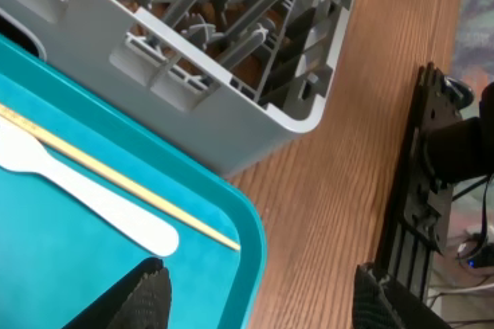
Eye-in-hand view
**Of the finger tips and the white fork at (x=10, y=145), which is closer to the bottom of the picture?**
The finger tips are nearer the bottom of the picture than the white fork at (x=10, y=145).

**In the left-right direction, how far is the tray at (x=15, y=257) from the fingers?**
In the left-right direction, the tray at (x=15, y=257) is displaced from the claw by 145 mm to the left.

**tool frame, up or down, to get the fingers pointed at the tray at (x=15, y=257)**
In the gripper frame, the vertical direction toward the tray at (x=15, y=257) is down.

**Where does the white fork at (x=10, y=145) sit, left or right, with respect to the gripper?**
The white fork lies to the gripper's left.

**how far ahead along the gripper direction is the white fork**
In the gripper's forward direction, the gap from the tips to the white fork measures 163 mm.

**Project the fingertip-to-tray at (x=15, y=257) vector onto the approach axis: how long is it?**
Moving straight along its axis, the tool tip reaches the level of the tray at (x=15, y=257) after 123 mm.

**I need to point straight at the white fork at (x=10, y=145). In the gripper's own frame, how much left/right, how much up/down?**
To line the gripper up with the white fork at (x=10, y=145) in its own frame, it should move 155 mm to the left and 57 mm down.

